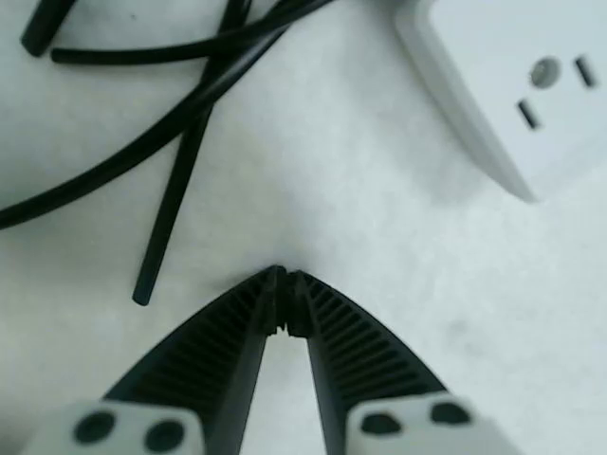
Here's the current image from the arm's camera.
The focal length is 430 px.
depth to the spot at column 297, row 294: 4.5 inches
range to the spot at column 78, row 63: 4.0 inches
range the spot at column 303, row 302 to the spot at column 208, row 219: 1.4 inches
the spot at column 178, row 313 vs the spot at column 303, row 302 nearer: the spot at column 303, row 302
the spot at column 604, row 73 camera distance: 3.4 inches
